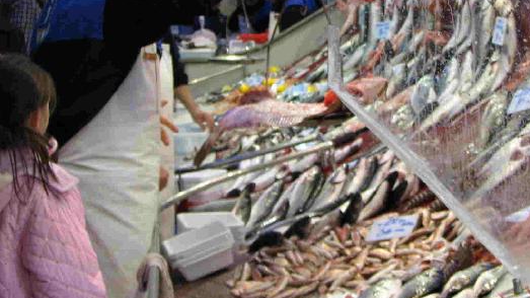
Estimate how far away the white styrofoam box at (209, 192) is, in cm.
507.0
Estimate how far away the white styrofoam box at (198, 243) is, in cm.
392.8
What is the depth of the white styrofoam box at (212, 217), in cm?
439.8
